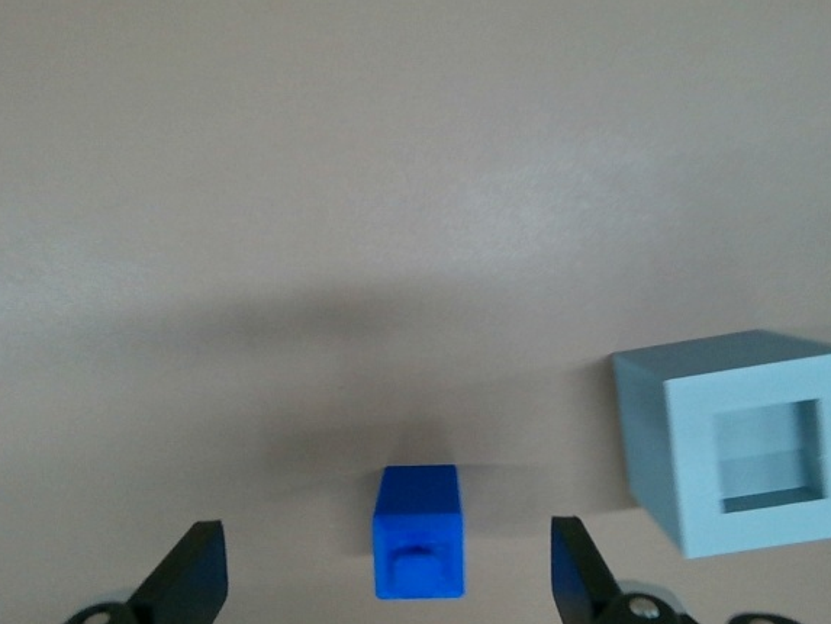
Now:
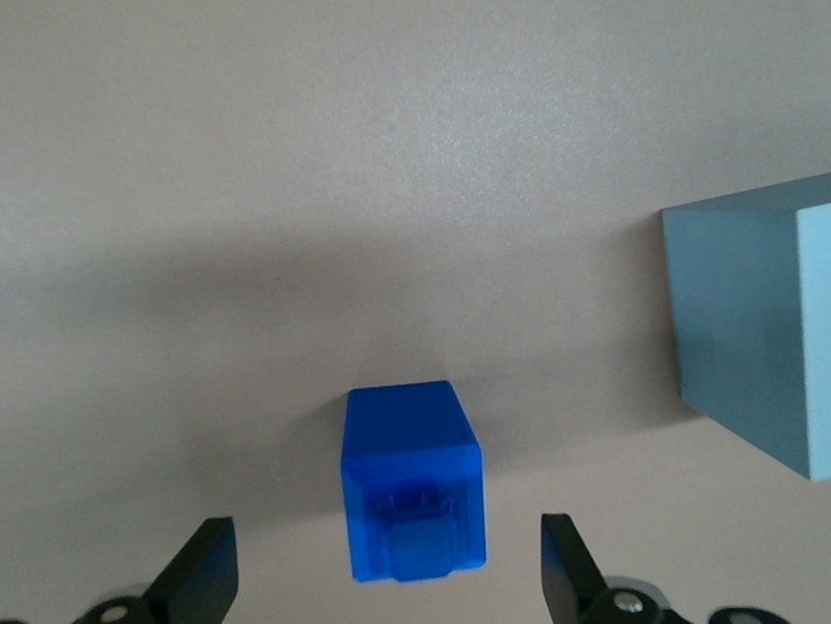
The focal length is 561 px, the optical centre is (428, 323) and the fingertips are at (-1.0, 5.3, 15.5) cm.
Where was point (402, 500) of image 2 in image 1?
[409, 546]
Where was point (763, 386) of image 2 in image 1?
[662, 490]
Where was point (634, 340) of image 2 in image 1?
[593, 445]
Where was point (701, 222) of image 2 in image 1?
[630, 369]
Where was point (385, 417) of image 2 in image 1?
[406, 488]
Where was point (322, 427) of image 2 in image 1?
[364, 490]
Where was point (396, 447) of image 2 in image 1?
[409, 510]
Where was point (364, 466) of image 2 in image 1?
[387, 521]
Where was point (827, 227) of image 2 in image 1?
[687, 391]
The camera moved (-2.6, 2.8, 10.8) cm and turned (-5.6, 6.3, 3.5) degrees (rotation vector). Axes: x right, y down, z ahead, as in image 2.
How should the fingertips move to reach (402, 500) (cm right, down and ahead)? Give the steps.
In image 1: (409, 546)
Lens distortion: small
With the camera's turn undone = (409, 546) rotated by (5.6, -6.3, -3.5) degrees = (360, 489)
Parallax in x = 360 - 402 = -42 px
Pixels from centre = 360 - 428 = -68 px
Depth = (focal length * move right - pixels from centre * move ahead) / parallax = (561 * (-2.6) - (-68) * 10.8) / (-42) = (-1458.6 - (-734.4)) / (-42) = -724.2 / (-42) = 17.2 cm
Right of the camera = (x - centre x) * depth / focal length = (402 - 428) * 17.2 / 561 = -0.8 cm
Down from the camera = (y - centre y) * depth / focal length = (500 - 323) * 17.2 / 561 = 5.4 cm
Offset = (right, down, depth) - fingertips = (-0.8, 5.4, 17.2) - (-1.0, 5.3, 15.5) = (0.2, 0.1, 1.7) cm
Between the fingers? no
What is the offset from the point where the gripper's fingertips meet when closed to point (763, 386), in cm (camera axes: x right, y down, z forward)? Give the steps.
In image 1: (662, 490)
Lens distortion: small
With the camera's turn undone = (662, 490) rotated by (5.6, -6.3, -3.5) degrees = (596, 415)
Parallax in x = 596 - 763 = -167 px
Pixels from centre = 596 - 428 = 168 px
Depth = (focal length * move right - pixels from centre * move ahead) / parallax = (561 * (-2.6) - 168 * 10.8) / (-167) = (-1458.6 - 1814.4) / (-167) = -3273 / (-167) = 19.6 cm
Right of the camera = (x - centre x) * depth / focal length = (763 - 428) * 19.6 / 561 = 11.7 cm
Down from the camera = (y - centre y) * depth / focal length = (386 - 323) * 19.6 / 561 = 2.2 cm
Offset = (right, down, depth) - fingertips = (11.7, 2.2, 19.6) - (-1.0, 5.3, 15.5) = (12.7, -3.1, 4.1) cm
Between the fingers? no
